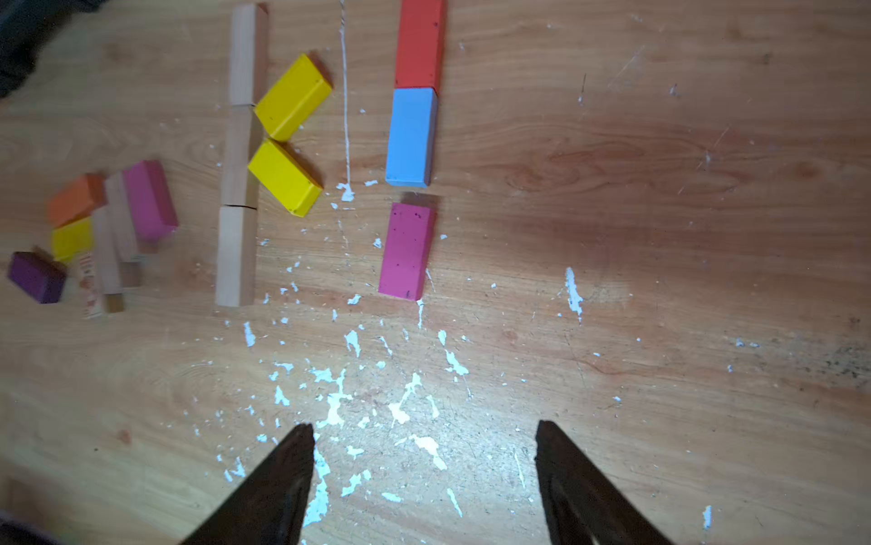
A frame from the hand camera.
Measuring in pixels up from the bottom edge of the photo, is the blue block at pixel 415,103 at a lesser height than the red block at pixel 422,19?
yes
If y grows downward from the top of the photo, does the blue block at pixel 415,103 have a bigger y than the magenta block at pixel 409,230?
no
